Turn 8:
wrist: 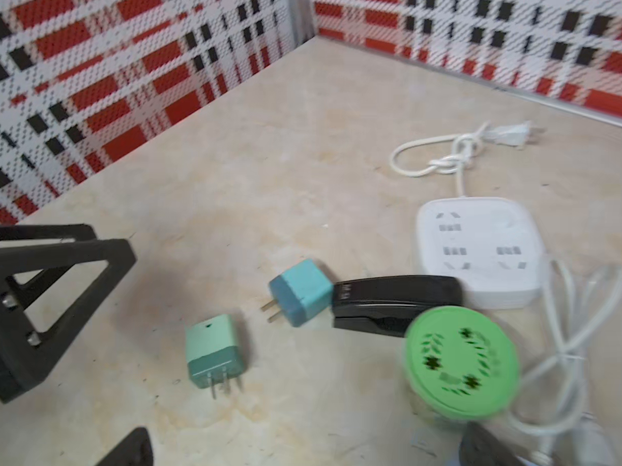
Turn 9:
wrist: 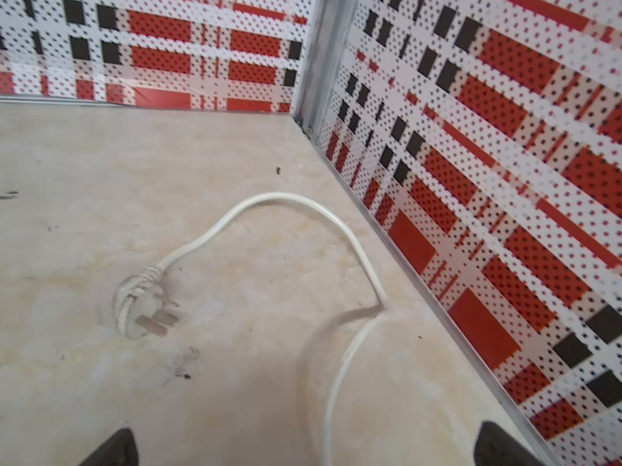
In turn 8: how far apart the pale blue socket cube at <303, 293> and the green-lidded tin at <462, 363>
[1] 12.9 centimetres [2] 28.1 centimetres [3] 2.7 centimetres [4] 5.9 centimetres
1
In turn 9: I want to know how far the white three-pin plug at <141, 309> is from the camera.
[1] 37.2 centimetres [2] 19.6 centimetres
2
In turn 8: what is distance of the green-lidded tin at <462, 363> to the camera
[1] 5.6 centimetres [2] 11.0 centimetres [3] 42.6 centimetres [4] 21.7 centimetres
4
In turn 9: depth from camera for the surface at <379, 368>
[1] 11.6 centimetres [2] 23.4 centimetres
2
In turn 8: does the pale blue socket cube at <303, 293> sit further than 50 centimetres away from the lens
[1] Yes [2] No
2
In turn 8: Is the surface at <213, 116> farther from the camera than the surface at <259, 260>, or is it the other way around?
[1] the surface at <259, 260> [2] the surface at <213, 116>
2
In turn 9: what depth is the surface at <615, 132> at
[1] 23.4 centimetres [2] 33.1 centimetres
1
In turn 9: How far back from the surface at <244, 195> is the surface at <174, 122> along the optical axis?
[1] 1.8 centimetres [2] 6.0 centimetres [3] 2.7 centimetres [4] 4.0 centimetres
2
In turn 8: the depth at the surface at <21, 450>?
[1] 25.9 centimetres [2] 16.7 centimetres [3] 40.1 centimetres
1
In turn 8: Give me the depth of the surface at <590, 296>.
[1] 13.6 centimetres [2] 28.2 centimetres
2
